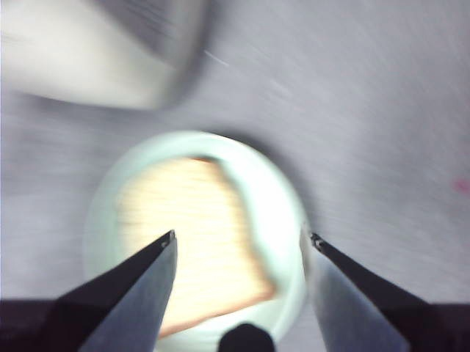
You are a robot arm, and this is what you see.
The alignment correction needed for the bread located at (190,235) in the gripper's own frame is 4.4 centimetres to the left and 8.1 centimetres down.
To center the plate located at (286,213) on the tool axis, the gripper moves 3.8 centimetres to the right and 5.5 centimetres down.
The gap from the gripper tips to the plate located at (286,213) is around 14.3 centimetres.
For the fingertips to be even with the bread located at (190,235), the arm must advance 13.5 centimetres.
